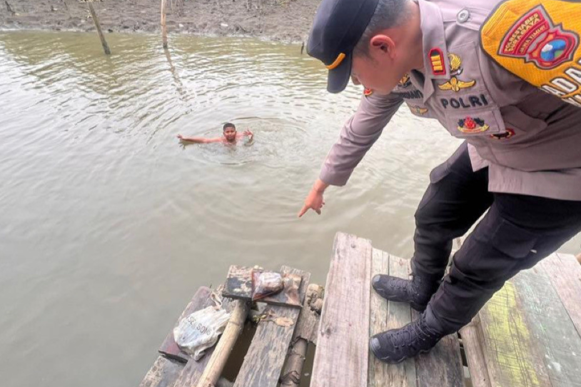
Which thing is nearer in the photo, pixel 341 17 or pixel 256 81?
pixel 341 17

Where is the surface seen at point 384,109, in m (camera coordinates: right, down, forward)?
(0.50, -0.45, 1.77)

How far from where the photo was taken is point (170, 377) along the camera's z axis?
2.36 meters

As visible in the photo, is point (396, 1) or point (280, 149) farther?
point (280, 149)

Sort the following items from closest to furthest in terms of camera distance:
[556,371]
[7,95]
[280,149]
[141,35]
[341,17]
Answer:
[341,17]
[556,371]
[280,149]
[7,95]
[141,35]

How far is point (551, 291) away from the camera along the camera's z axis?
215 centimetres

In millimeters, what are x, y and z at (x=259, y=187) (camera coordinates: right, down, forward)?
(-436, -86, 4829)

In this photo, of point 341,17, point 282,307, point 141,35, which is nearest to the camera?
point 341,17

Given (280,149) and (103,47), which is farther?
(103,47)

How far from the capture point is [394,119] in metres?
6.43

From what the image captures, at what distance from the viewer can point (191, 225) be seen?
4.19 metres

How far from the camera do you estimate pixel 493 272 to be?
1.42 meters

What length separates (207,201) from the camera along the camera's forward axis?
458 centimetres

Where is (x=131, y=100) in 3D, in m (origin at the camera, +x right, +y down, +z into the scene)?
(-3.43, -2.03, 7.40)

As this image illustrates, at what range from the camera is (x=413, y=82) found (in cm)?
129

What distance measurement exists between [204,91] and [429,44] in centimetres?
755

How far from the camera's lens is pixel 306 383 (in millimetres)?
2642

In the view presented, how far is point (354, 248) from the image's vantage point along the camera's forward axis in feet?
8.17

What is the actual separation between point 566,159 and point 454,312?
33.0 inches

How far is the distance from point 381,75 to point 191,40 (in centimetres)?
1309

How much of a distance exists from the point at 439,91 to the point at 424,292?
1.28 metres

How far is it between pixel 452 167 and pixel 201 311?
6.52 ft

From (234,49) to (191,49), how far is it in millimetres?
1432
